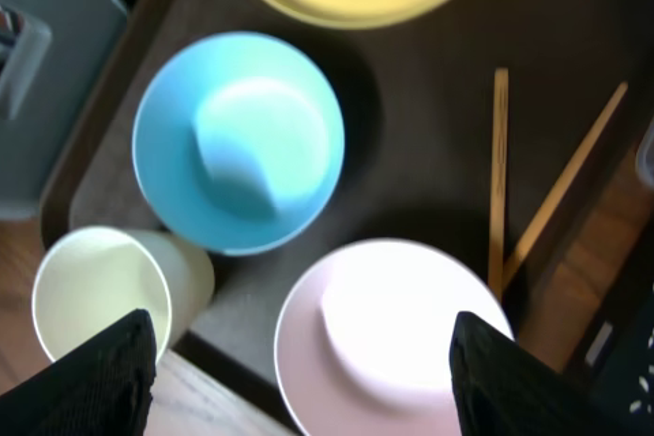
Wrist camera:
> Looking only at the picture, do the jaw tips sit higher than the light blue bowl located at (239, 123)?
no
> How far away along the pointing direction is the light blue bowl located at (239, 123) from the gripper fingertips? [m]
0.203
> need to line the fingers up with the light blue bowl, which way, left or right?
left
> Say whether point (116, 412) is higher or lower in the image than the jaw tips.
lower
